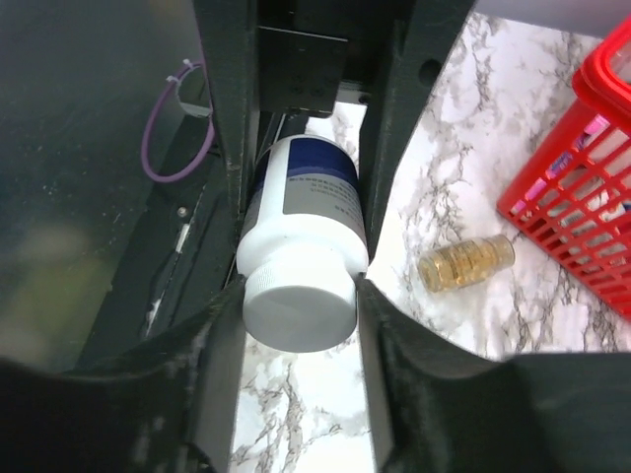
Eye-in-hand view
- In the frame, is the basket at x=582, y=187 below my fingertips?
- No.
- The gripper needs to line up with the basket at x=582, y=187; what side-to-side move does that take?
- To line the gripper up with the basket at x=582, y=187, it needs to move 24.3 cm to the right.
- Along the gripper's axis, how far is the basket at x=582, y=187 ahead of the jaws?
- To be level with the basket at x=582, y=187, the gripper must still advance 17.2 cm.
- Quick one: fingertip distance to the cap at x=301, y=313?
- Straight-line range from the fingertips to the cap at x=301, y=313: 2.3 cm.
